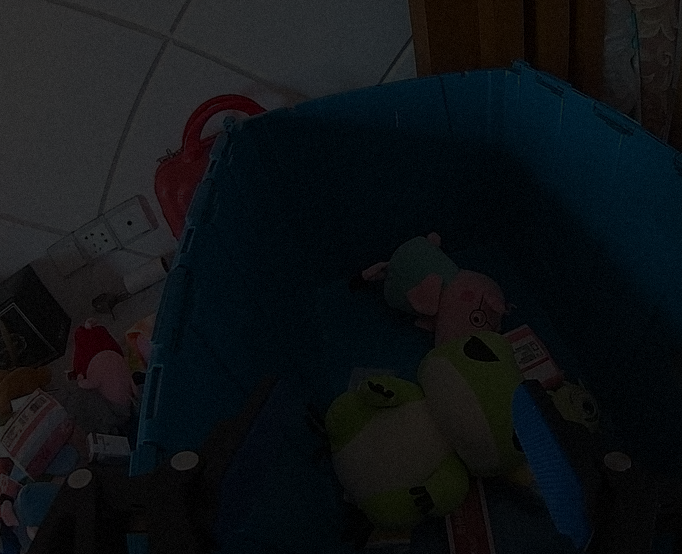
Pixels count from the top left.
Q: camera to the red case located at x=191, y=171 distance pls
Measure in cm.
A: 57.0 cm
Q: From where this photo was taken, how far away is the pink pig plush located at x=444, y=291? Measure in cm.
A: 42.7 cm
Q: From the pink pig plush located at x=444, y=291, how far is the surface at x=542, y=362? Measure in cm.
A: 13.6 cm
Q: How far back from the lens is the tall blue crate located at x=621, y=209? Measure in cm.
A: 26.6 cm
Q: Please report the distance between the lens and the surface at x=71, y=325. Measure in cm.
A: 70.5 cm
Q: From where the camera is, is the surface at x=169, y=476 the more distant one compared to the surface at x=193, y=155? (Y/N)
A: N
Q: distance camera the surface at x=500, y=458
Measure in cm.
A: 26.9 cm
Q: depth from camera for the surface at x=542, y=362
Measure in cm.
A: 36.7 cm
